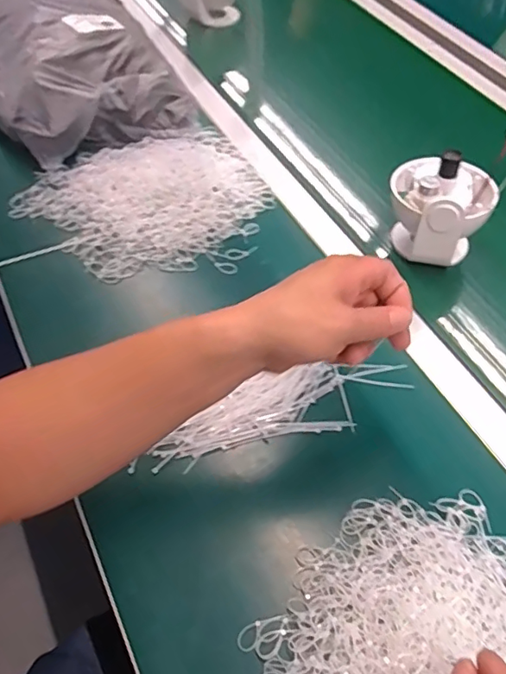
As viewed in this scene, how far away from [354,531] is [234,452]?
0.13 meters

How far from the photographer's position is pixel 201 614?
38.7 centimetres

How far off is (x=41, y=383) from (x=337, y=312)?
0.20 meters

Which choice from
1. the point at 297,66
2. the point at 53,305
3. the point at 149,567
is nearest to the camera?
the point at 149,567

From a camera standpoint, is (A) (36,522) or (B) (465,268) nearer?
(B) (465,268)

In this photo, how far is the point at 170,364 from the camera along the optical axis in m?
0.36

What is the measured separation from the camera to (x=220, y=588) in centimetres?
39.9

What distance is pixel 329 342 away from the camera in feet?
1.19

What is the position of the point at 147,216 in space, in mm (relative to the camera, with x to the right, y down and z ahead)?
(-123, -138, 689)

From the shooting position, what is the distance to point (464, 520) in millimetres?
409

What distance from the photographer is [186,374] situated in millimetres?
364

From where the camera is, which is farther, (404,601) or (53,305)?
(53,305)

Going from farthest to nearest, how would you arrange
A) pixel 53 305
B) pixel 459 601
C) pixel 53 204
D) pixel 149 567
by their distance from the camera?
1. pixel 53 204
2. pixel 53 305
3. pixel 149 567
4. pixel 459 601

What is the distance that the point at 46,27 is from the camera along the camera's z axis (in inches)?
32.98

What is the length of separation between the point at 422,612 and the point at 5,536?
925 mm

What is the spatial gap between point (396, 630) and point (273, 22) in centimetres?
170.5

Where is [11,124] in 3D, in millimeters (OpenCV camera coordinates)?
(-301, -260, 769)

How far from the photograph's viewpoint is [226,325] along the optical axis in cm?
35.2

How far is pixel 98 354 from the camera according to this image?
1.245ft

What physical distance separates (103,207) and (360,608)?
1.801 ft

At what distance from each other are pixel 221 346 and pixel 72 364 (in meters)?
0.10

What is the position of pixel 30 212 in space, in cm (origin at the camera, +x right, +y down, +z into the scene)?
(-26.7, -14.3, 71.8)

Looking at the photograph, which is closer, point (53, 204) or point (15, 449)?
point (15, 449)
